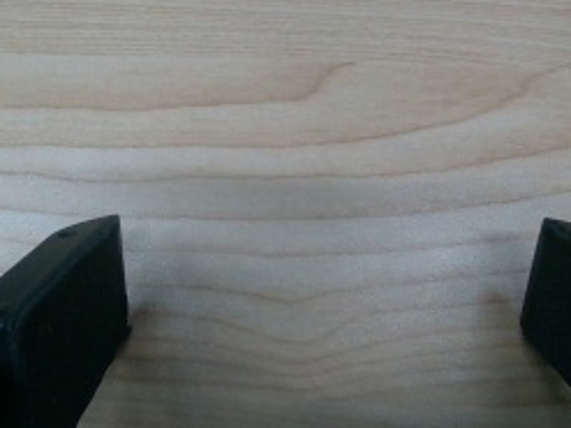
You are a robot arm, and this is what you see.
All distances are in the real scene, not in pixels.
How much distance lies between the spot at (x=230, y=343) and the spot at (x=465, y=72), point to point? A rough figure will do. about 9 cm
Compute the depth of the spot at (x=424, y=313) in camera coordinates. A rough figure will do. about 10 cm
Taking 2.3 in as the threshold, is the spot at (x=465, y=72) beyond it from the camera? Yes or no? yes
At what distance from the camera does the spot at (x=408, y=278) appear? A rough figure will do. about 11 cm
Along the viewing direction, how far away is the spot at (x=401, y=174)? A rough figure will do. about 12 cm
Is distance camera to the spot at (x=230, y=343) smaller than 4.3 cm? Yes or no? no
